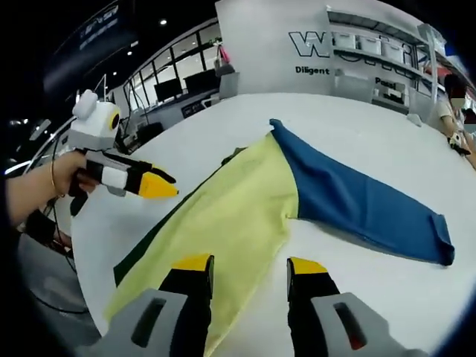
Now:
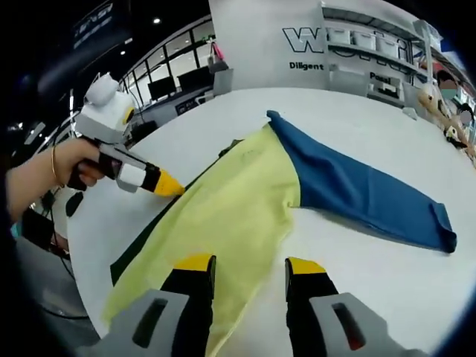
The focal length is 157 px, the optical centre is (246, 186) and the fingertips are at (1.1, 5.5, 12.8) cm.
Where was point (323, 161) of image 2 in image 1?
[321, 171]
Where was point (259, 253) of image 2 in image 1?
[256, 260]
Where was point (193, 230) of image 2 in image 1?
[194, 236]
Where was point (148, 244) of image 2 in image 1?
[151, 248]
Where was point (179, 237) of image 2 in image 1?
[181, 243]
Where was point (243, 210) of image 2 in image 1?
[242, 219]
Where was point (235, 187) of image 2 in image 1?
[235, 196]
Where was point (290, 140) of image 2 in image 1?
[291, 150]
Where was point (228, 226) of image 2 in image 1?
[228, 234]
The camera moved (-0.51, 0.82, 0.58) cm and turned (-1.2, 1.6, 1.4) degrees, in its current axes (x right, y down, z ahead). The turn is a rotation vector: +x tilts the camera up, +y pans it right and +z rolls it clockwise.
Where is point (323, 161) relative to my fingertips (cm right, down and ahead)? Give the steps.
Match in image 1: (321, 171)
Lens distortion: small
With the camera's turn undone = (321, 171) rotated by (1.2, -1.6, -1.4) degrees = (315, 166)
Disparity in x = 315 - 323 = -8 px, too small to triangulate
Depth by eye ≈ 19.7 cm
Right of the camera ≈ 10.5 cm
Down from the camera ≈ -3.5 cm
Offset = (right, down, depth) - fingertips = (10.5, -3.5, 19.7) - (1.1, 5.5, 12.8) = (9.4, -9.0, 6.9) cm
Is that point where the fingertips would close? no
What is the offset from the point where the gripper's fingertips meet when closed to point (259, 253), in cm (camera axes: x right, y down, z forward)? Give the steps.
Match in image 1: (256, 260)
Lens distortion: small
With the camera's turn undone = (256, 260) rotated by (1.2, -1.6, -1.4) degrees = (253, 256)
Disparity in x = 253 - 259 = -6 px, too small to triangulate
Depth by eye ≈ 13.1 cm
Right of the camera ≈ 1.1 cm
Down from the camera ≈ 6.0 cm
Offset = (right, down, depth) - fingertips = (1.1, 6.0, 13.1) - (1.1, 5.5, 12.8) = (0.0, 0.5, 0.3) cm
Is that point where the fingertips would close? yes
